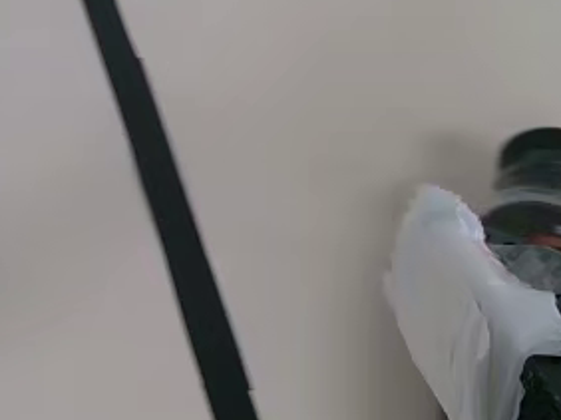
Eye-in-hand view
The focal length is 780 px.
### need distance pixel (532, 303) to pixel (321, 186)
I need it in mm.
286 mm

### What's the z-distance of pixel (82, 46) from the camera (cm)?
39.5 cm

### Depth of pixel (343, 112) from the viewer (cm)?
39.7 cm

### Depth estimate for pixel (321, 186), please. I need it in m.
0.375 m

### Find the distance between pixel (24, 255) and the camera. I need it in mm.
337 mm

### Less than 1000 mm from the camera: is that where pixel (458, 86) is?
Yes

